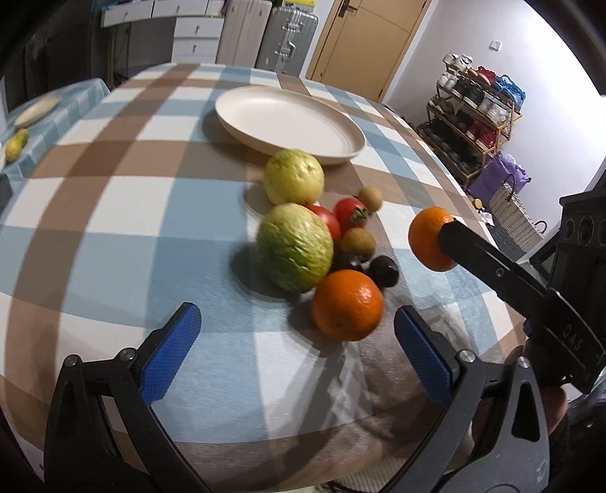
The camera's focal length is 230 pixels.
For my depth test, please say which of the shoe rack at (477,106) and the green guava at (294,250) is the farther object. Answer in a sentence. In terms of distance to the camera, between the shoe rack at (477,106) and the green guava at (294,250) the larger belongs to the shoe rack.
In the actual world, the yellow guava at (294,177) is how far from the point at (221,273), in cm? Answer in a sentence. The point at (221,273) lies at a distance from the yellow guava at (294,177) of about 10.4cm.
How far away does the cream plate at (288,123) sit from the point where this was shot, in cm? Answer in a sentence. Measured from the camera, the cream plate at (288,123) is 36.5cm away.
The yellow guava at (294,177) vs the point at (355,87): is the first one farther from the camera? nope
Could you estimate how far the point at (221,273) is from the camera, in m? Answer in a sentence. From where the picture was taken, the point at (221,273) is about 0.178m away.
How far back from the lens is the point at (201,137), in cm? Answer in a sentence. Along the camera's viewing axis, the point at (201,137) is 28.2cm out.
